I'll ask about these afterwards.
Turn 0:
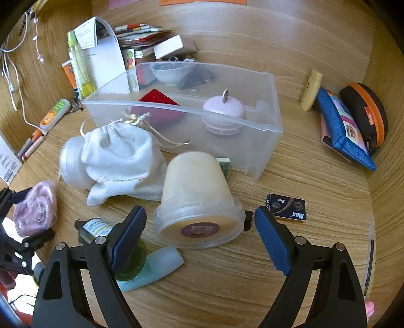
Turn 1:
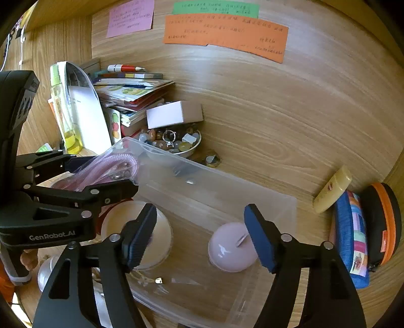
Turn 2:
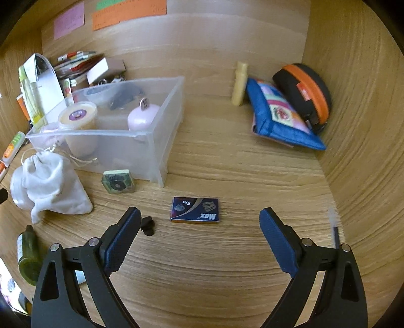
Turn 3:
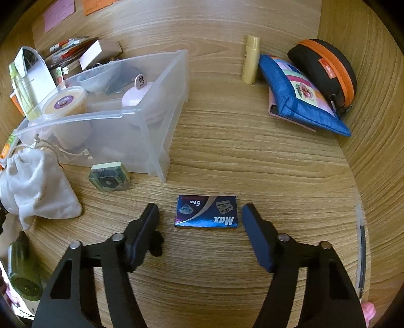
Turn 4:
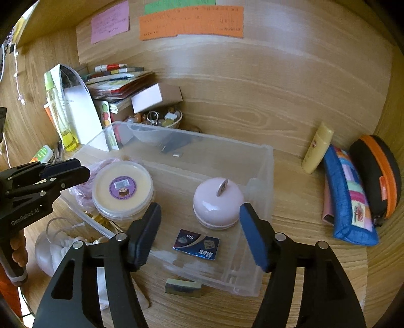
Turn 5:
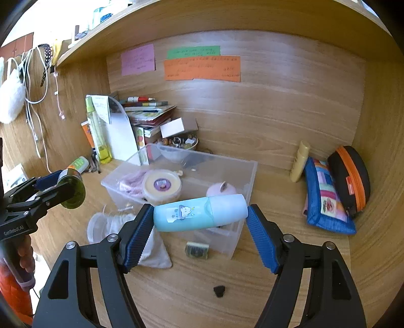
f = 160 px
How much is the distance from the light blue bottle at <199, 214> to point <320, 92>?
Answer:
36.0 cm or so.
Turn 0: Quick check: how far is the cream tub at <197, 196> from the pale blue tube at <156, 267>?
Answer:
Close to 7.6 cm.
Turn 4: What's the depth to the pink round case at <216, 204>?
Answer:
Roughly 16.3 cm from the viewpoint.
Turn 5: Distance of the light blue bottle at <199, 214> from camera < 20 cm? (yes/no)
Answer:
yes
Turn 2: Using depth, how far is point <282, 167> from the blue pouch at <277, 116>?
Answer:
Approximately 7.5 cm.
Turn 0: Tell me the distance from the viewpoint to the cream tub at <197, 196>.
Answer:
About 9.2 cm from the camera.
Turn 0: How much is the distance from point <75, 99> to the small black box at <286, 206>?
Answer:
The distance is about 56.8 cm.
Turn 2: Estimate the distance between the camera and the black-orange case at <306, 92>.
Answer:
It's about 17.4 cm away.
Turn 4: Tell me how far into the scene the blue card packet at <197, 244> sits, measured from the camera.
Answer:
I'd estimate 15.8 cm.
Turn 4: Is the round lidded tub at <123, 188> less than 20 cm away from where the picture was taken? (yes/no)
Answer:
yes
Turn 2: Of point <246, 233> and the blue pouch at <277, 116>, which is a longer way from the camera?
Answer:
The blue pouch at <277, 116> is deeper.
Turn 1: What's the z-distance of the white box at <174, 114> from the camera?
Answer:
Approximately 22.0 cm.
